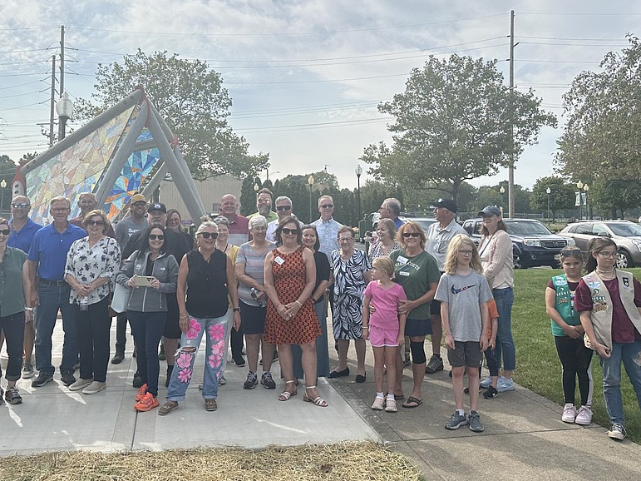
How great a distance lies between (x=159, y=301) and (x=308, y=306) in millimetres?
1298

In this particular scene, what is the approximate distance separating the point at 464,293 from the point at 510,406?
1.22 m

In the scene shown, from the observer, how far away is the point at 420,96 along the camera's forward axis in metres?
27.7

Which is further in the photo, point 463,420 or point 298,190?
point 298,190

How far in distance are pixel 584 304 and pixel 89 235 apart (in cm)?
418

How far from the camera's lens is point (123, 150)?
27.6ft

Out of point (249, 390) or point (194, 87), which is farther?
point (194, 87)

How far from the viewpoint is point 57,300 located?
5132mm

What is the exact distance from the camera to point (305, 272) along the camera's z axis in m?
4.97

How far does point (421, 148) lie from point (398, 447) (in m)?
24.5

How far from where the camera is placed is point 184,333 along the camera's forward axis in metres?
4.71

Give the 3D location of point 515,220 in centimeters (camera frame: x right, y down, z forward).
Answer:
(626, -66, 1893)

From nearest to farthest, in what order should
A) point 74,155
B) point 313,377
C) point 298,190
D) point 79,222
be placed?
1. point 313,377
2. point 79,222
3. point 74,155
4. point 298,190

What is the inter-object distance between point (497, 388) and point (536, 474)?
179 centimetres

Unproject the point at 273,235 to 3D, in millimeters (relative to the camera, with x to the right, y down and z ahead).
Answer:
(-516, -58, 6092)

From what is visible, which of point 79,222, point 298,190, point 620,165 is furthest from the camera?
point 298,190

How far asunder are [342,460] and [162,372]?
9.40 feet

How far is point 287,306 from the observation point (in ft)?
16.1

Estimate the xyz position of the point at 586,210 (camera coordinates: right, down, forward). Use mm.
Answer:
(26027, -2894, 58071)

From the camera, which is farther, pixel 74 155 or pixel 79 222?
pixel 74 155

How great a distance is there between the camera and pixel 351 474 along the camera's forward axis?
3522 millimetres

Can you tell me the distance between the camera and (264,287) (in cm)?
508

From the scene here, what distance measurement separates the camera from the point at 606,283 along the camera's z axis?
446 cm
